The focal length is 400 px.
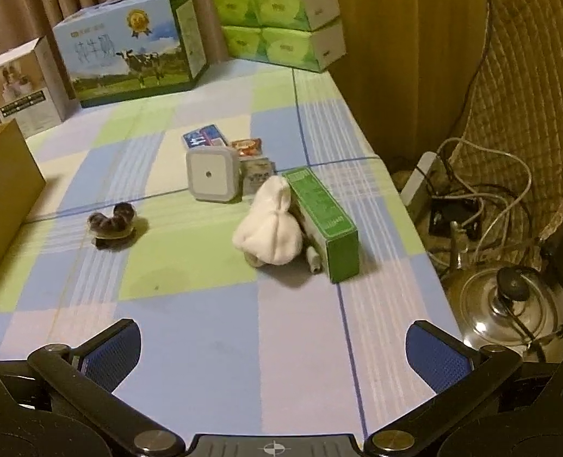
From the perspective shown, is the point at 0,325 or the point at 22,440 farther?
the point at 0,325

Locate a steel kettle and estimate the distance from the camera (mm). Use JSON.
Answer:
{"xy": [514, 301], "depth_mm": 452}

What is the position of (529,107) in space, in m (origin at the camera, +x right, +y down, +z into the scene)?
(0.501, -0.243, 0.686)

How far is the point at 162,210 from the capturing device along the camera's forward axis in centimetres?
50.0

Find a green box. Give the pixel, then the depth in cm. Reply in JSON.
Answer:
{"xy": [323, 220], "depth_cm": 35.8}

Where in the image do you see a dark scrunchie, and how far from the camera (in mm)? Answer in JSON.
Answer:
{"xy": [115, 224], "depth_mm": 446}

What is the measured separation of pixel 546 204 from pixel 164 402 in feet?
2.41

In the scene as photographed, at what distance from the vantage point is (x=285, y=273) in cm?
39.5

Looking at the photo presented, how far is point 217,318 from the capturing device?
0.37 metres

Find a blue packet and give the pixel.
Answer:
(205, 136)

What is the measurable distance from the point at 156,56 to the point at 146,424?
0.78 meters

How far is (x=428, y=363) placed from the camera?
11.0cm

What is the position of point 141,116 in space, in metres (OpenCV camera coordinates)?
(-0.260, -0.209, 0.712)

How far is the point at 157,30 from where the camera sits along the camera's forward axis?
2.209ft

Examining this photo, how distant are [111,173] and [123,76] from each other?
281 mm

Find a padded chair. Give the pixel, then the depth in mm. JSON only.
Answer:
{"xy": [546, 111], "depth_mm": 633}

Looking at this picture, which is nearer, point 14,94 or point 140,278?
point 140,278

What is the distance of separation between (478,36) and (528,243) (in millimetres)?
537

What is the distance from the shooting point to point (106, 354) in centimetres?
9.8

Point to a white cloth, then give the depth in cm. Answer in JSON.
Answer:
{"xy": [268, 230], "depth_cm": 36.0}

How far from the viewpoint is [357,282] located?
0.37 metres

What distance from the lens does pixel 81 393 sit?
6.7 cm

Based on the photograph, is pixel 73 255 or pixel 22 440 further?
pixel 73 255
